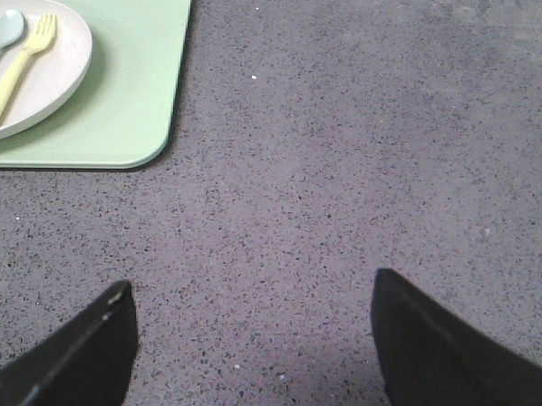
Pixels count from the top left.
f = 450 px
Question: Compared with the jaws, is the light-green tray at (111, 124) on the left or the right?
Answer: left

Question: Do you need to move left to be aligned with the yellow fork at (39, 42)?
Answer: yes

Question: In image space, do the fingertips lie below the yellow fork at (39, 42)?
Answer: yes

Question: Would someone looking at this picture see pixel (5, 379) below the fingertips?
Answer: yes

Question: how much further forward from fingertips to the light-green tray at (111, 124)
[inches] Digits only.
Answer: 11.3

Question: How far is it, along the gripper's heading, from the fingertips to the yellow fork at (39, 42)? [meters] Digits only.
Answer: 0.375

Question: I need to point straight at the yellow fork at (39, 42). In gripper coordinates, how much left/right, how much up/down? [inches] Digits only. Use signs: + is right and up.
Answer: (-8.5, 1.9)

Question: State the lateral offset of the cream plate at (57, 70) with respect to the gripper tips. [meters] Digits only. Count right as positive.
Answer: -0.191

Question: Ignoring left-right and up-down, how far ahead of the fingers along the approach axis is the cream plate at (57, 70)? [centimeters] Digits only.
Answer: 34.8

